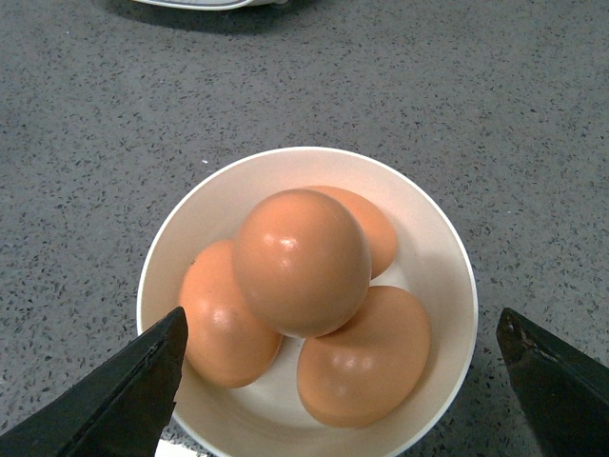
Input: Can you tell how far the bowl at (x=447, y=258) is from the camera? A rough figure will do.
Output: About 6 in.
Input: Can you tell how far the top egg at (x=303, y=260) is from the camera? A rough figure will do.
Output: About 4 in.
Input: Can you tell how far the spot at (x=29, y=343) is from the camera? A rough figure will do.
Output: About 7 in.
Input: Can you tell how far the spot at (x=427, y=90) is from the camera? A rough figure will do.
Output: About 9 in.
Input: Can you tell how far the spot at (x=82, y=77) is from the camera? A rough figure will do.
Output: About 10 in.
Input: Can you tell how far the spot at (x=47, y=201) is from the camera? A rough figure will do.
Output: About 8 in.
